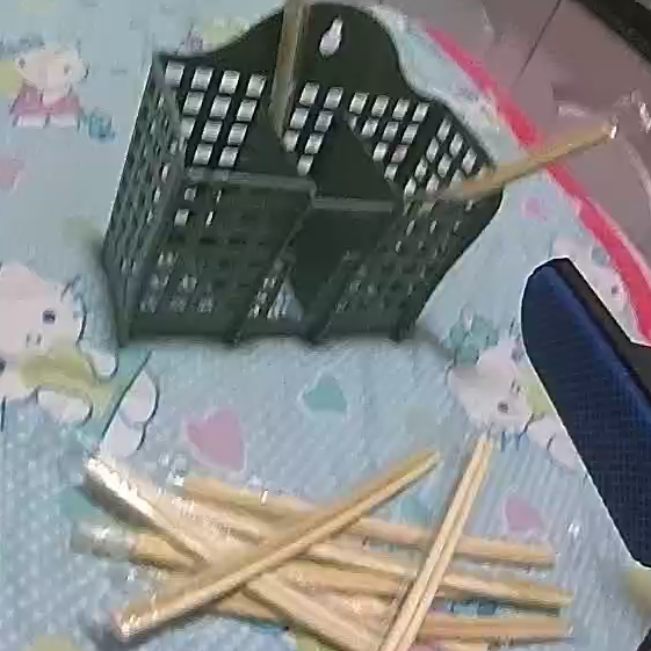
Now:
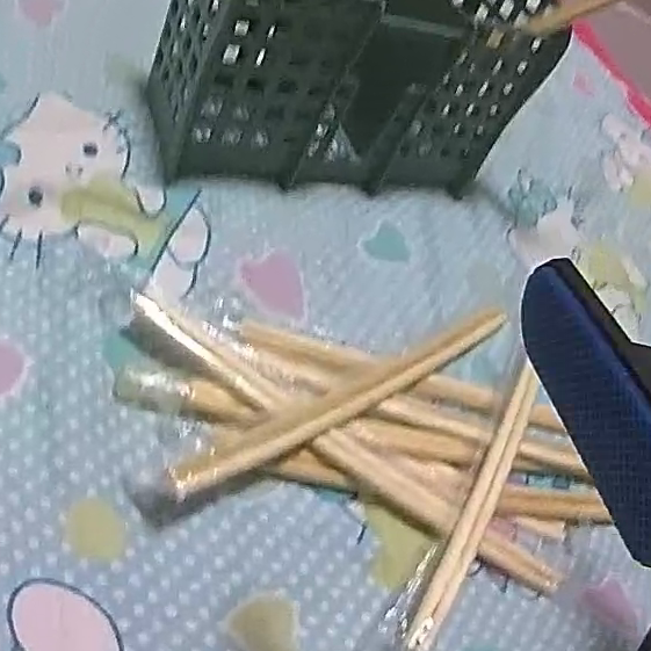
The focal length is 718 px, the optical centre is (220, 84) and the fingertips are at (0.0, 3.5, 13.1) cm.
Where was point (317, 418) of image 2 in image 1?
[252, 563]
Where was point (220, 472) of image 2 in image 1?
[162, 614]
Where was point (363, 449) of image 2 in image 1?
[293, 590]
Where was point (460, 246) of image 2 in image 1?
[397, 392]
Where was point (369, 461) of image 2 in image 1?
[298, 600]
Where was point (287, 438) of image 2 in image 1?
[224, 582]
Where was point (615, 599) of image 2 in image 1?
out of view
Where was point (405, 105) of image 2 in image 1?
[343, 266]
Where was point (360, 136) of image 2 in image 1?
[305, 288]
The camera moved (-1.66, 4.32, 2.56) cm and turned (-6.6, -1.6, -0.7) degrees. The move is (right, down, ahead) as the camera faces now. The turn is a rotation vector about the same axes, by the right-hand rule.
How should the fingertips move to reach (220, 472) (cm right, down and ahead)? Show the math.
In image 1: (162, 614)
Lens distortion: too large to triangulate
Estimated depth ≈ 18.6 cm
Right of the camera ≈ 0.0 cm
Down from the camera ≈ 11.2 cm
Offset = (right, down, depth) − fingertips = (0.0, 11.2, 18.6) − (0.0, 3.5, 13.1) = (0.0, 7.7, 5.5) cm
Between the fingers? no
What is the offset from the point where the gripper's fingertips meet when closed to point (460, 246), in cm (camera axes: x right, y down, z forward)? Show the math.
In image 1: (397, 392)
Lens distortion: too large to triangulate
Estimated depth ≈ 33.9 cm
Right of the camera ≈ 12.0 cm
Down from the camera ≈ 8.1 cm
Offset = (right, down, depth) − fingertips = (12.0, 8.1, 33.9) − (0.0, 3.5, 13.1) = (12.0, 4.6, 20.8) cm
Between the fingers? no
